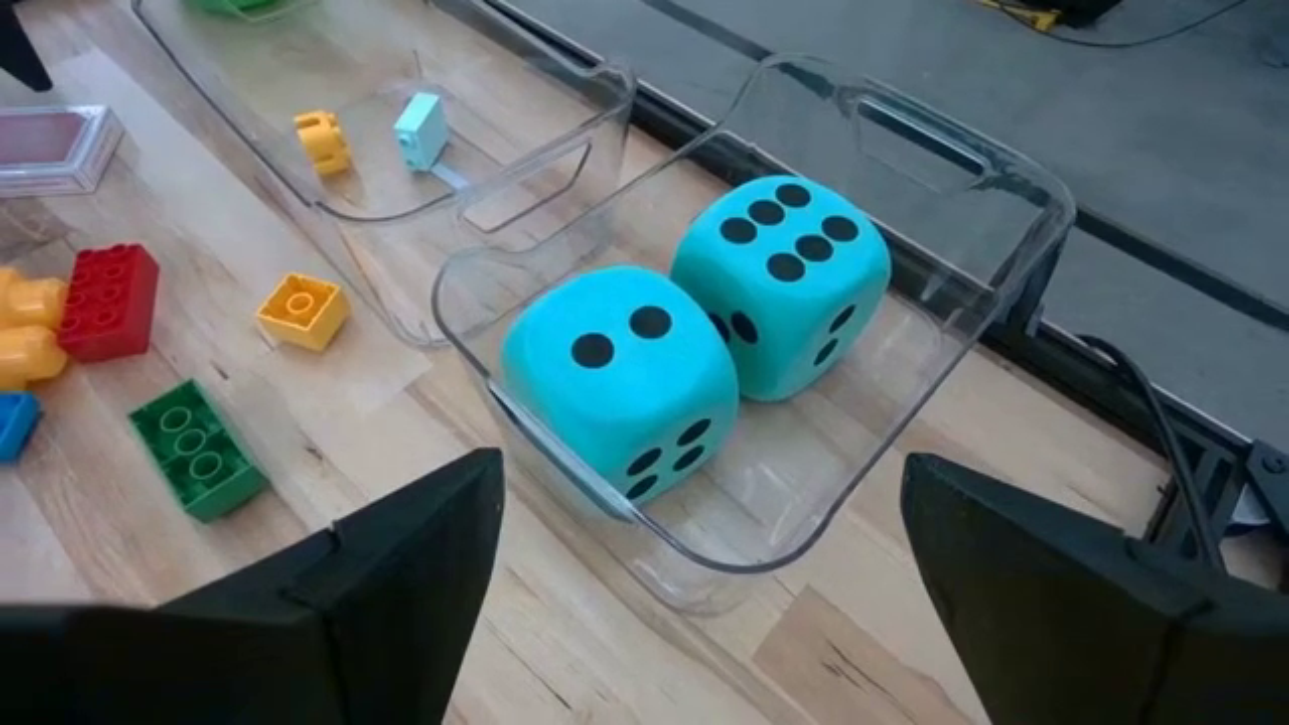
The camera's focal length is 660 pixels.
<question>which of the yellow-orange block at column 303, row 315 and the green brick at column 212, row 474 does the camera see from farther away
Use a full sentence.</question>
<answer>Out of the yellow-orange block at column 303, row 315 and the green brick at column 212, row 474, the one further from the camera is the yellow-orange block.</answer>
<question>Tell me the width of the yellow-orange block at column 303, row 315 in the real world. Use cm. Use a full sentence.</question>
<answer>The yellow-orange block at column 303, row 315 is roughly 3.9 cm across.</answer>
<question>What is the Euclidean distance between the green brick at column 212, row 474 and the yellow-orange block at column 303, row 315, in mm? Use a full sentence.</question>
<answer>The green brick at column 212, row 474 and the yellow-orange block at column 303, row 315 sit about 94 mm from each other.</answer>
